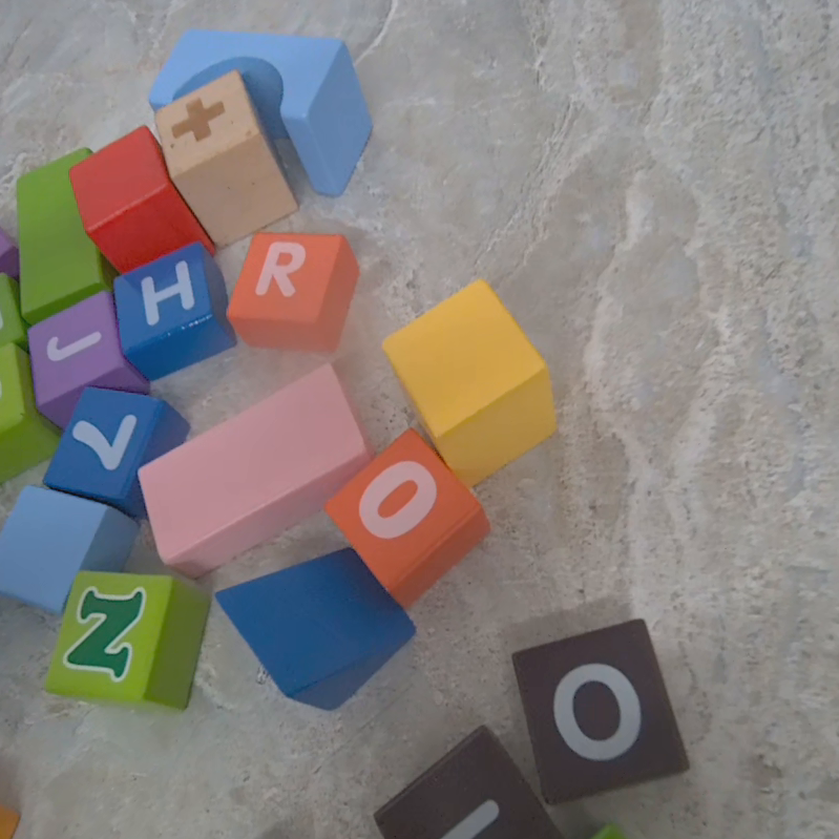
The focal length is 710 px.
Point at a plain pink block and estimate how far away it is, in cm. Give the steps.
Location: (256, 474)
Opposite edges: (153, 530), (356, 420)
Size in the image = √((356 − 153)² + (530 − 420)²) = 231 px
True size ≈ 6.0 cm
Distance from the camera = focal length × true size ÷ size in the image = 710 × 6.0 ÷ 231 = 18.4 cm
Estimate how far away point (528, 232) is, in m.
0.214
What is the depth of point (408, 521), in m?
0.172
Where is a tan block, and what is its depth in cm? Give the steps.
Location: (228, 176)
Opposite edges: (173, 182), (266, 141)
Size in the image = √((266 − 173)² + (182 − 141)²) = 102 px
True size ≈ 3.0 cm
Distance from the camera = focal length × true size ÷ size in the image = 710 × 3.0 ÷ 102 = 20.9 cm
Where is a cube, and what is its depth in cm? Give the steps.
Location: (466, 360)
Opposite edges: (430, 311), (521, 453)
Size in the image = √((521 − 430)² + (453 − 311)²) = 169 px
True size ≈ 4.0 cm
Distance from the camera = focal length × true size ÷ size in the image = 710 × 4.0 ÷ 169 = 16.8 cm
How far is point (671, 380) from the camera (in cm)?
18.7
